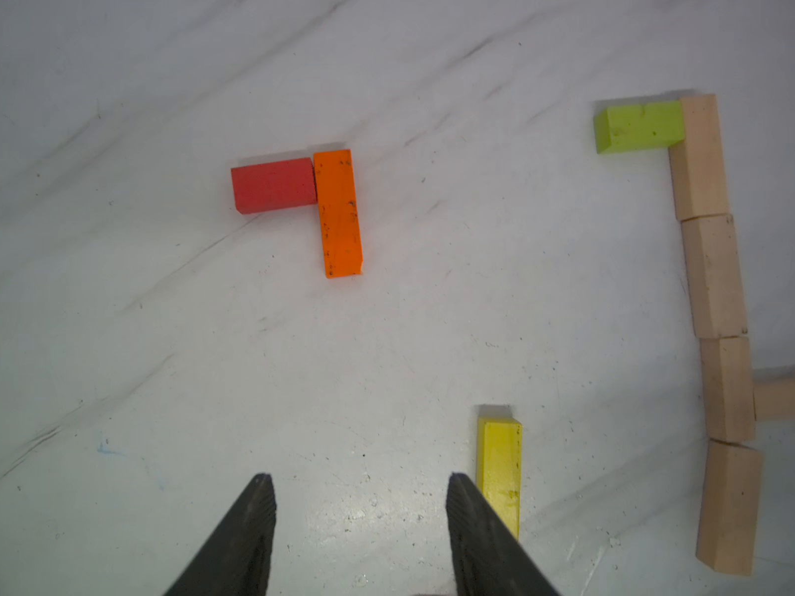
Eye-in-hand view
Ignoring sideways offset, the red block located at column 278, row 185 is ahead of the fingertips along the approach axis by 19 centimeters.
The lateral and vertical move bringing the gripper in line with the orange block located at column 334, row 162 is 1 centimeter left and 6 centimeters up.
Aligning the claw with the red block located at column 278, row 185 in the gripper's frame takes 5 centimeters left and 5 centimeters up.
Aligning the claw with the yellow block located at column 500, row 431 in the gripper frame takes 11 centimeters right and 11 centimeters down.
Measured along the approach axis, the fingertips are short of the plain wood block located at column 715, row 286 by 17 centimeters.
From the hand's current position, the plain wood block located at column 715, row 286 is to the right.
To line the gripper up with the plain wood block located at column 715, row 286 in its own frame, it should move 28 centimeters right and 2 centimeters down.
